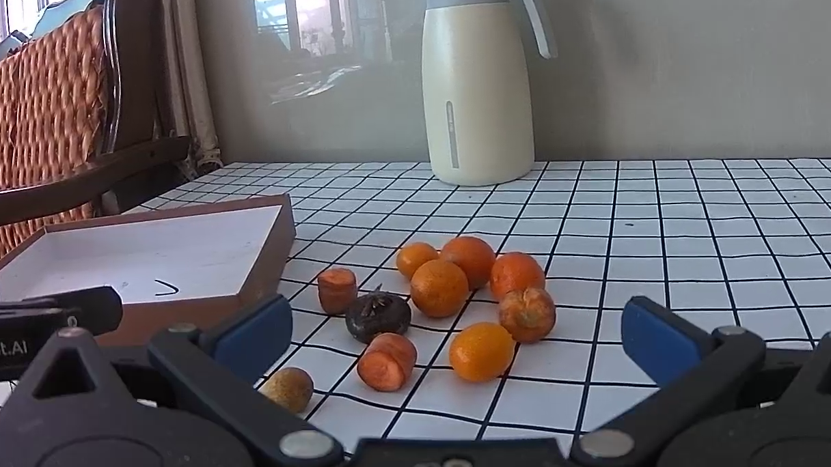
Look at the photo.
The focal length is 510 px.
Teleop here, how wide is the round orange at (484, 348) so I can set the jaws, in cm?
3.7 centimeters
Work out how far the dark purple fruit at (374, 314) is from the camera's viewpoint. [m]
0.313 meters
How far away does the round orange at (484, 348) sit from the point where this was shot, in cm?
26.6 centimeters
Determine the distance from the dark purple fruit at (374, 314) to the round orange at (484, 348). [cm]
8.3 centimeters
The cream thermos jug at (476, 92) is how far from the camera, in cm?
57.9 centimeters
